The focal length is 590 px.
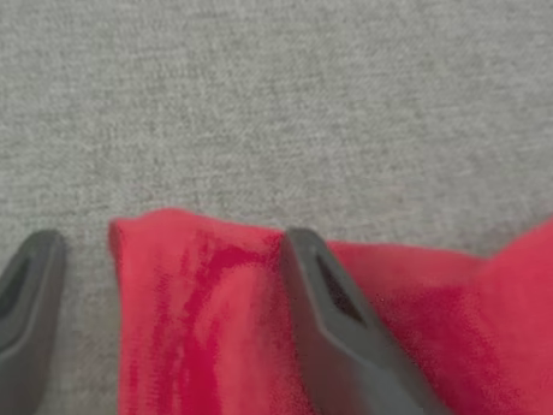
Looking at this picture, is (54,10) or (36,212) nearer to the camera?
(36,212)

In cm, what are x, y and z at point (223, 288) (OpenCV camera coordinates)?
(-0.9, 1.4, 9.8)

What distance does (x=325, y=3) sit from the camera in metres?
0.14

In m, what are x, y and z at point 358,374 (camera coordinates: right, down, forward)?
(0.010, 0.021, 0.076)

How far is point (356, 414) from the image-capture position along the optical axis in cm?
7.5

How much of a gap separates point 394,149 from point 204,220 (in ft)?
0.13

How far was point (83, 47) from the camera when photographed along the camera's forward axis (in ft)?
0.40

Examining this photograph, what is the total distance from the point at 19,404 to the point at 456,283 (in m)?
0.07

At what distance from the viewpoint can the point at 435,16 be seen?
138 mm

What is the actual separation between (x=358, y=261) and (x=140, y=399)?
0.141 feet

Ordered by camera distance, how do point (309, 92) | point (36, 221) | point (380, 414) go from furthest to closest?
point (309, 92), point (36, 221), point (380, 414)

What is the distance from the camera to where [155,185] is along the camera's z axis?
10.8 centimetres

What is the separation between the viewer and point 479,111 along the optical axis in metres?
0.12

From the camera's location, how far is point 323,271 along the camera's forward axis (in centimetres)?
9.2

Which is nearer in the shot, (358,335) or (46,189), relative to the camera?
(358,335)

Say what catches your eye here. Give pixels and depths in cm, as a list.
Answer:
- garment [206, 395]: 9.0 cm

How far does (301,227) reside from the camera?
0.10 metres
